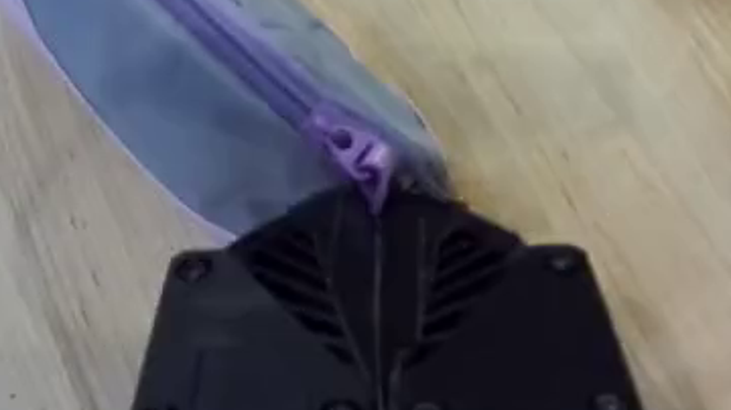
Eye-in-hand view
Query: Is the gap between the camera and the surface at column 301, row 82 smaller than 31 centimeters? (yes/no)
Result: yes
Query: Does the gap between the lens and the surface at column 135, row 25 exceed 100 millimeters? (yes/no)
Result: yes
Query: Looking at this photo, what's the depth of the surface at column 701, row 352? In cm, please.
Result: 26
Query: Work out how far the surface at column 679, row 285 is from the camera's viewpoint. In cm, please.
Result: 27
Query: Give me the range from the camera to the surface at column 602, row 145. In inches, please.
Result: 11
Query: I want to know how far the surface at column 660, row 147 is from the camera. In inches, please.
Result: 11
